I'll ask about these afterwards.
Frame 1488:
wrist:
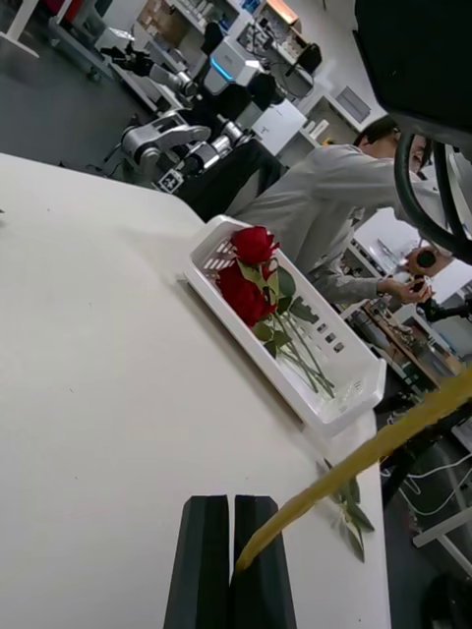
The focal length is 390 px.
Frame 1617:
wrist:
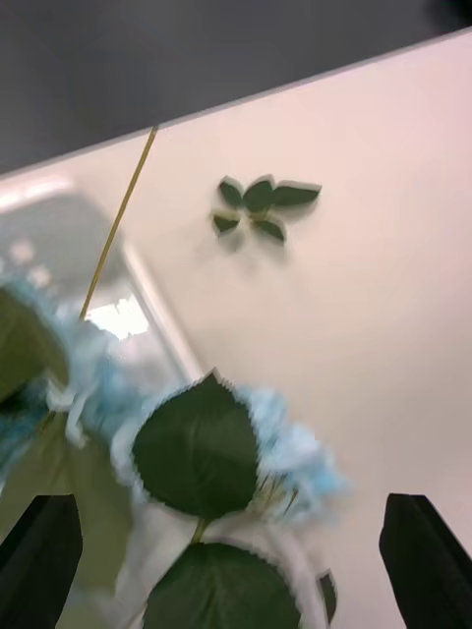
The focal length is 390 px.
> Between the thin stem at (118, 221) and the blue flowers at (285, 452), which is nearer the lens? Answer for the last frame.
The blue flowers
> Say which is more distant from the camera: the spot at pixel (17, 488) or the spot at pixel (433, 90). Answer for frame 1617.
The spot at pixel (433, 90)
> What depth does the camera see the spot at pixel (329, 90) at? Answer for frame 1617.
52.8 cm
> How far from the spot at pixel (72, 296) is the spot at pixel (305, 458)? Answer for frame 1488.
35.9 cm
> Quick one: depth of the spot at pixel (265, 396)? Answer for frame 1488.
56.2 cm
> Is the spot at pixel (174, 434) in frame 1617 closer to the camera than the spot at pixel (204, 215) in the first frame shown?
Yes
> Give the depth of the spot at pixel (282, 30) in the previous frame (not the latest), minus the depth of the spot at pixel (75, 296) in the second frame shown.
497.9 cm
